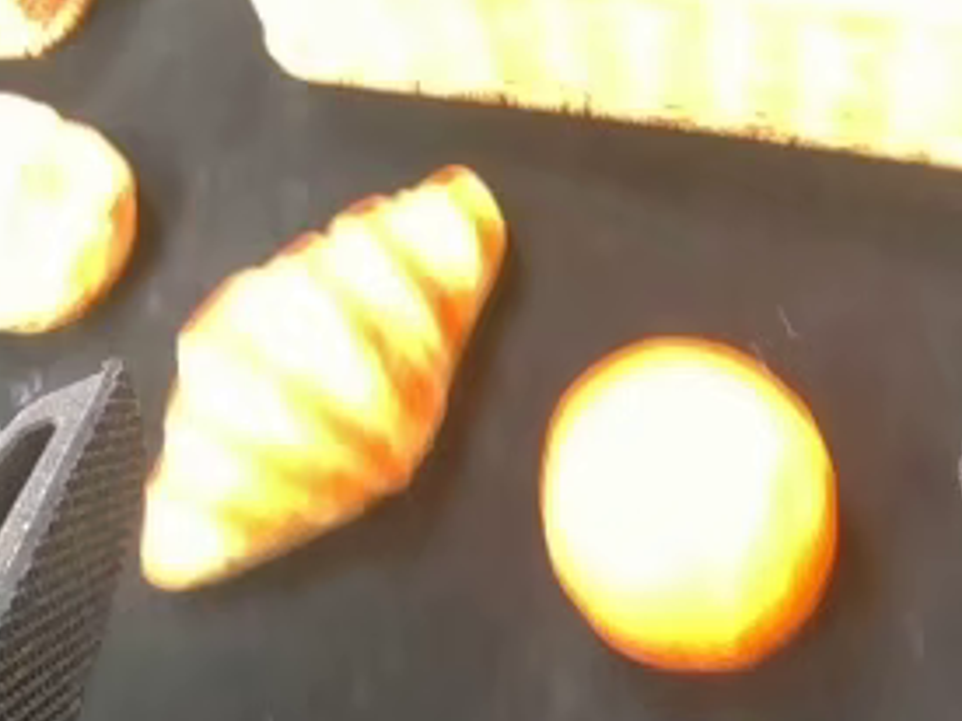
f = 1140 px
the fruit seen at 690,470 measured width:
0.068 m
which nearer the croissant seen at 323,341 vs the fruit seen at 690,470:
The fruit
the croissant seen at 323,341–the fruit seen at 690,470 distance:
0.118 m
